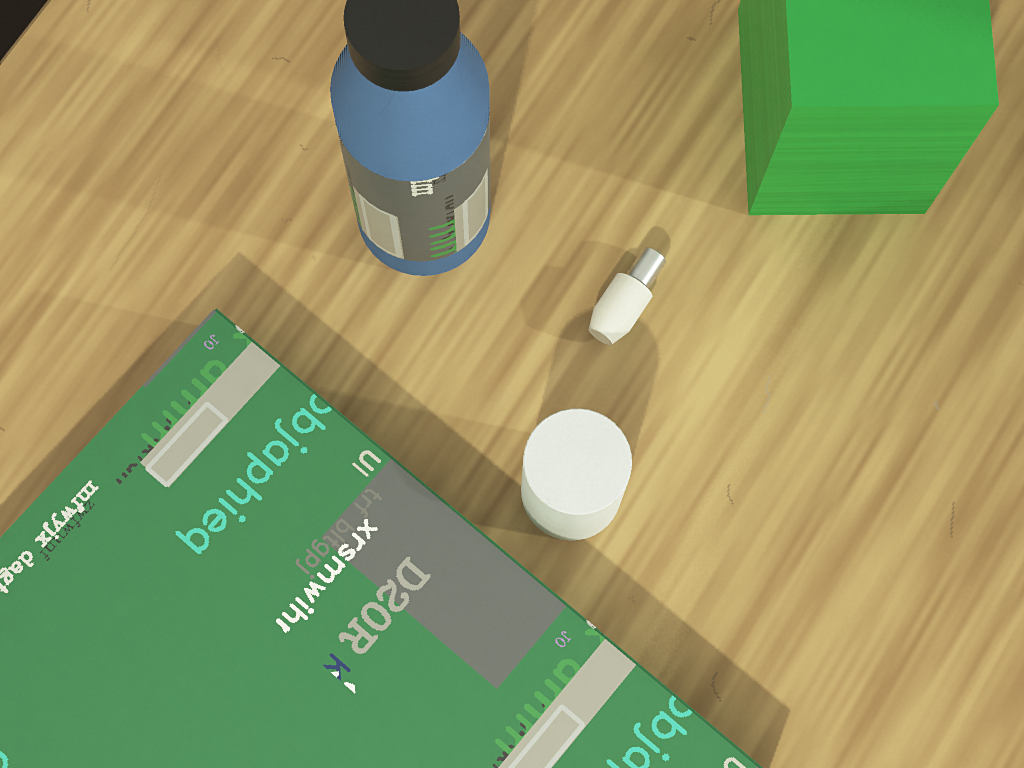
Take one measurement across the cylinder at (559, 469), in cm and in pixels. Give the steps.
Real size ≈ 3.2 cm
Opposite edges: (523, 457), (624, 491)
Apparent size = √((624 − 523)² + (491 − 457)²) = 107 px
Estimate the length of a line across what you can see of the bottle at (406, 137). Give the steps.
Real size ≈ 4.3 cm
Opposite edges: (339, 138), (489, 136)
Apparent size = √((489 − 339)² + (138 − 136)²) = 150 px
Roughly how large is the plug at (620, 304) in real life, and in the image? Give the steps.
Real size ≈ 3.6 cm
Opposite edges: (598, 339), (657, 250)
Apparent size = √((657 − 598)² + (339 − 250)²) = 107 px
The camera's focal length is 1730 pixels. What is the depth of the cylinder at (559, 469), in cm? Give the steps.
Depth = focal length × real size / apparent size = 1730 × 3.2 / 107 = 51.7 cm
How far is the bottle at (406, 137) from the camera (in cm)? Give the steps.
Depth = focal length × real size / apparent size = 1730 × 4.3 / 150 = 49.6 cm
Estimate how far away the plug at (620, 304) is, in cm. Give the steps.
Depth = focal length × real size / apparent size = 1730 × 3.6 / 107 = 58.2 cm
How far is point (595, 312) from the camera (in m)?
0.564
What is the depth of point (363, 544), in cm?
52.6
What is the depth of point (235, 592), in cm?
52.2
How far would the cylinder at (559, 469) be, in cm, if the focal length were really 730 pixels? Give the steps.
Depth = focal length × real size / apparent size = 730 × 3.2 / 107 = 21.8 cm
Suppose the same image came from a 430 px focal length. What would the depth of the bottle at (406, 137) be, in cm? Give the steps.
Depth = focal length × real size / apparent size = 430 × 4.3 / 150 = 12.3 cm
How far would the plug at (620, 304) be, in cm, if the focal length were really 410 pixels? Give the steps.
Depth = focal length × real size / apparent size = 410 × 3.6 / 107 = 13.8 cm
